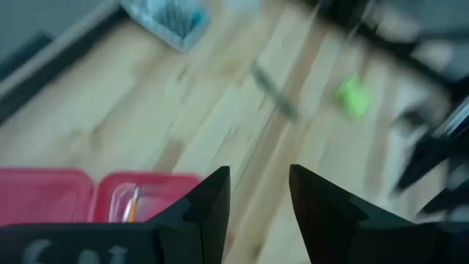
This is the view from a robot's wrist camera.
1. how much do we translate the arm in the plane at right angles to the fingers to target the orange pencil located at 132,205
0.155 metres to the left, 0.148 metres down
2. Forward gap along the gripper's pointing direction between gripper tips and the orange pencil located at 132,205?
0.176 metres
